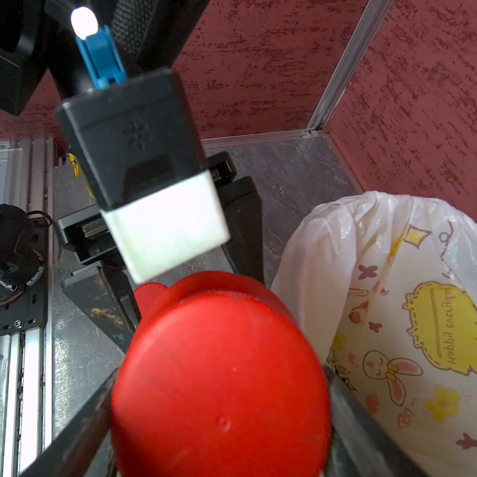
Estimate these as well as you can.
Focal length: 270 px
> What lateral offset separates the white bag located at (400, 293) from the gripper's fingertips?
Right 8.1 in.
